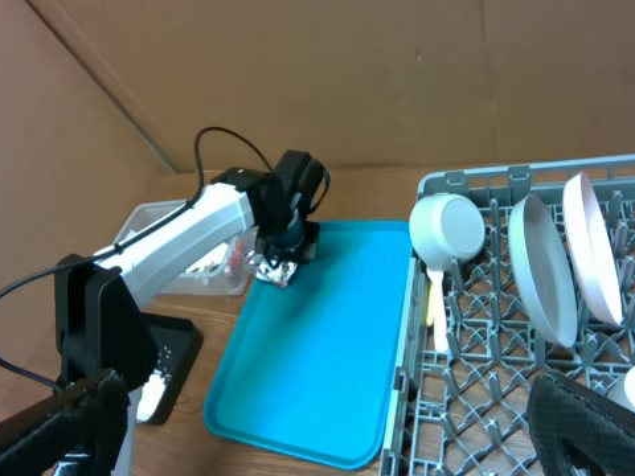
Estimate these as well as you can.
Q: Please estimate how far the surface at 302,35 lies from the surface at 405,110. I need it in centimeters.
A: It's about 21.9 cm.
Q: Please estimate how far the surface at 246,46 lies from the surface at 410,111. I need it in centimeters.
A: It's about 31.9 cm.
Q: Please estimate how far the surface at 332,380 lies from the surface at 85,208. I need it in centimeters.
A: It's about 76.9 cm.
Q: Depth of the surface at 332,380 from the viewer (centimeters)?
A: It's 65.6 cm away.
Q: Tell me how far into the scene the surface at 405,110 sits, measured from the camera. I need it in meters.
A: It's roughly 0.763 m from the lens.
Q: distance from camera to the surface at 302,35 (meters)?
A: Roughly 0.712 m.
